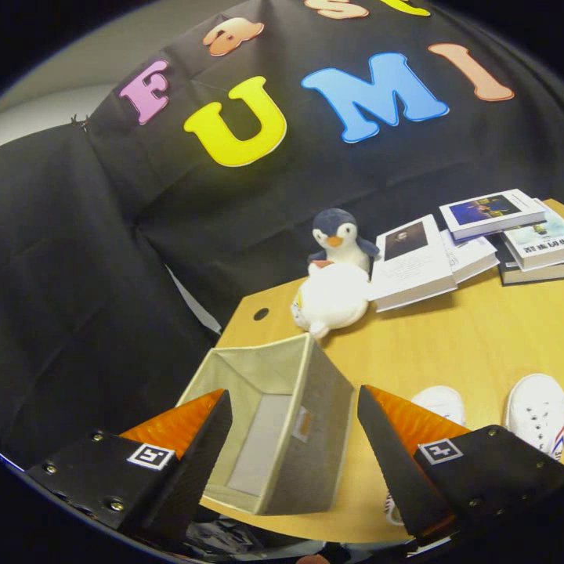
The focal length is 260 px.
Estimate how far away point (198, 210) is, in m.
0.858
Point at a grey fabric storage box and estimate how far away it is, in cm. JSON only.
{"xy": [276, 471], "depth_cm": 17.3}
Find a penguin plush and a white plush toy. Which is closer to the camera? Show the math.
Penguin plush: pixel (350, 249), depth ~ 56.1 cm
White plush toy: pixel (333, 294), depth ~ 48.8 cm
Comparison: 48.8 < 56.1
Answer: white plush toy
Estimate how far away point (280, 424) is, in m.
0.405
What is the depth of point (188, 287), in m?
1.109
